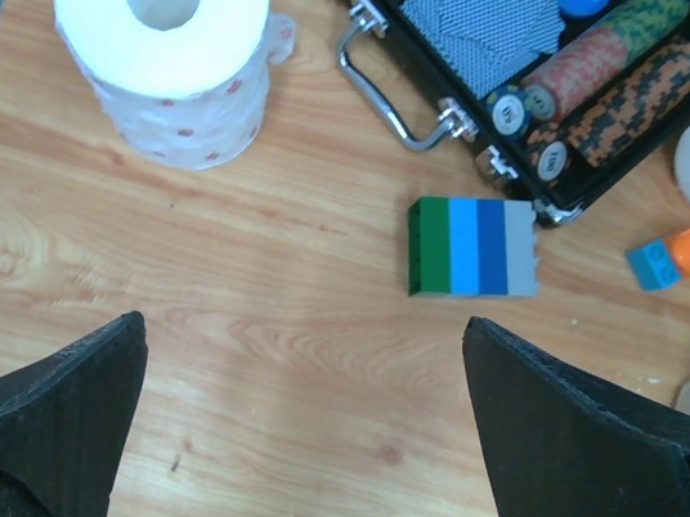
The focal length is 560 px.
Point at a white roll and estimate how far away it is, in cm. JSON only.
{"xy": [169, 27], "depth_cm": 29.6}
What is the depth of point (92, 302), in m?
0.364
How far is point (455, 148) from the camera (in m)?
0.406
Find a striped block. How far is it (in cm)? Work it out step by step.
Pixel: (471, 233)
Opposite edges: (410, 246), (533, 246)
Apparent size = 533 - 410 = 123 px
Physical size ≈ 8.2 cm
Distance = focal length * physical size / apparent size = 560 * 8.2 / 123 = 37.3 cm
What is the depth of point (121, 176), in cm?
37.9
